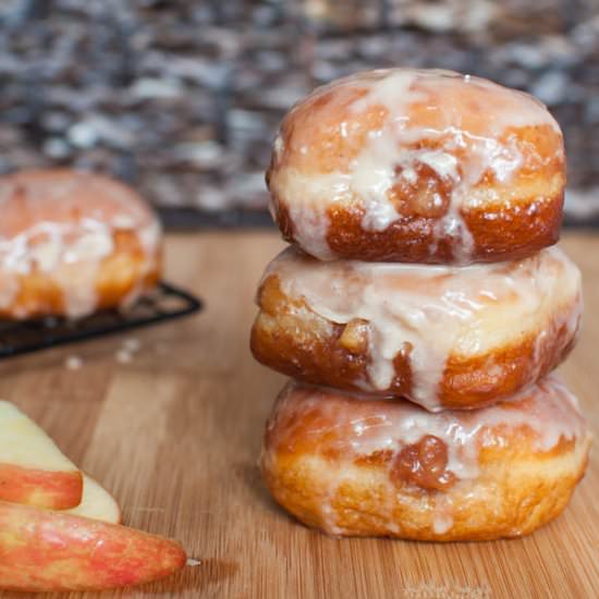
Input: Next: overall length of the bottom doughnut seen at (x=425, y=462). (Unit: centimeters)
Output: Probably 8.6 centimeters.
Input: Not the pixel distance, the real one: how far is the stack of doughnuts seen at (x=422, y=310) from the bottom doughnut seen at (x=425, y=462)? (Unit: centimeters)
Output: Just about 4.1 centimeters.
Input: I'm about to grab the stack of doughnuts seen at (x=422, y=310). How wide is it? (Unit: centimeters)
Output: The stack of doughnuts seen at (x=422, y=310): about 8.3 centimeters.
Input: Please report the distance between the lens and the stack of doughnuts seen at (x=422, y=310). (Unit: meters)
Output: Roughly 0.375 meters from the viewpoint.
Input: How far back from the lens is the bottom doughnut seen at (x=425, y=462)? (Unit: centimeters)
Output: The camera is 38.5 centimeters from the bottom doughnut seen at (x=425, y=462).
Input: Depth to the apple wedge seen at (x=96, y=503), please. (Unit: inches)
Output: 15.0 inches or so.
